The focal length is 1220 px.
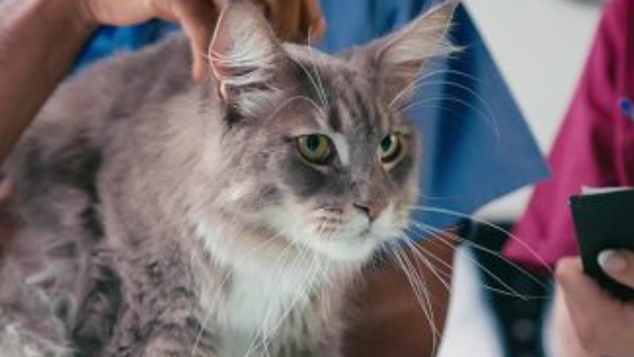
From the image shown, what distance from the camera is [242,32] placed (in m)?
0.86

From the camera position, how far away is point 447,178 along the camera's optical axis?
4.23 feet

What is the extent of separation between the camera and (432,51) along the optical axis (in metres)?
1.01

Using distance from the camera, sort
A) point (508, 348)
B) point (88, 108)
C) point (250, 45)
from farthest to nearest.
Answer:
point (508, 348) > point (88, 108) > point (250, 45)

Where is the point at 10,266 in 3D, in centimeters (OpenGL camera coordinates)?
(-24, -7, -94)

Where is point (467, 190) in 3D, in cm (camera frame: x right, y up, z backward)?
(16, -1, -127)

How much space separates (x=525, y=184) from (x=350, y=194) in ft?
1.32

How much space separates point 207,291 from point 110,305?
76mm

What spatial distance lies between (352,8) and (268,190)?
1.30 ft

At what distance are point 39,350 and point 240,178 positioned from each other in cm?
20

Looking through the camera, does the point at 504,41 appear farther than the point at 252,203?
Yes

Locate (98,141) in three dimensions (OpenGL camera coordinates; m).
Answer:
(-0.18, 0.03, -1.01)

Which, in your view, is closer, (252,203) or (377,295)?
(252,203)

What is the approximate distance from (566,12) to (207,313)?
3025 millimetres

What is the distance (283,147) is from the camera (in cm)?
95

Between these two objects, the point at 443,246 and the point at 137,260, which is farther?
the point at 443,246

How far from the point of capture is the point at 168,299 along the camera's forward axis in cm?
92

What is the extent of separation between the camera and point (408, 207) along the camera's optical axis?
3.27ft

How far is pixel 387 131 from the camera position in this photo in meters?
0.98

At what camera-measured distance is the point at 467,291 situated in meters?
3.34

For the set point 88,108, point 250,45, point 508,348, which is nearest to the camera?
point 250,45

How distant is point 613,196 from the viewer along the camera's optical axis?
0.94m

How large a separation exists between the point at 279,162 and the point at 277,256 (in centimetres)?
8
